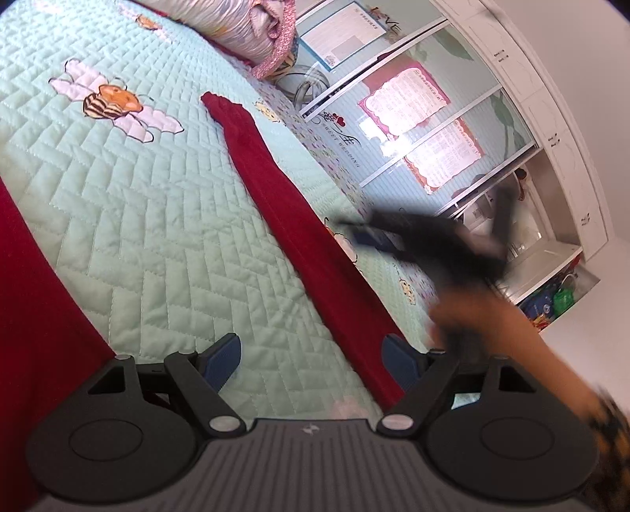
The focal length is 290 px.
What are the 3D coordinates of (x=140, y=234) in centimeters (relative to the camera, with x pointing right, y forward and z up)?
(-9.2, 14.0, 1.8)

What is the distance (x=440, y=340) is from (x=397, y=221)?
10.3 centimetres

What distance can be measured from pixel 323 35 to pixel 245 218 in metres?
2.338

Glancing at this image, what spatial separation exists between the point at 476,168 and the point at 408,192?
625 mm

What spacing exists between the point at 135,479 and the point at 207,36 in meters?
1.067

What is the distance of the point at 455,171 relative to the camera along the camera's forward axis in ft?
6.625

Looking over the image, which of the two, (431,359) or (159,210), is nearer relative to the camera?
(431,359)

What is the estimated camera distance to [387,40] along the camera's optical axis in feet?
5.577

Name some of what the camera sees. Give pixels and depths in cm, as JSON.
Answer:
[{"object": "pink posters", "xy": [405, 100], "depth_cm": 187.7}, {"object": "framed poster", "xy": [342, 35], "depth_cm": 174.4}, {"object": "wardrobe door", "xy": [347, 138], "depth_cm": 207.3}]

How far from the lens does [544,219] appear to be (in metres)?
2.350

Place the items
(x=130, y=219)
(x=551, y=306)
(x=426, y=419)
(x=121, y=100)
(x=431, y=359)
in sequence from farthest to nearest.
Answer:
(x=551, y=306)
(x=121, y=100)
(x=130, y=219)
(x=431, y=359)
(x=426, y=419)

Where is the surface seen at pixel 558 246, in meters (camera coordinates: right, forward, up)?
(2.536, 2.166, 0.211)

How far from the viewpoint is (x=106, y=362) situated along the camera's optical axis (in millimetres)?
84

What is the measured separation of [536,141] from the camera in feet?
5.644

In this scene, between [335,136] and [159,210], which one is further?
[335,136]

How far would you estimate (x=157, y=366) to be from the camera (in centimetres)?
8.7

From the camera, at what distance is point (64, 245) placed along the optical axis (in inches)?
3.75

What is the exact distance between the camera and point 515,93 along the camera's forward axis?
5.264 feet
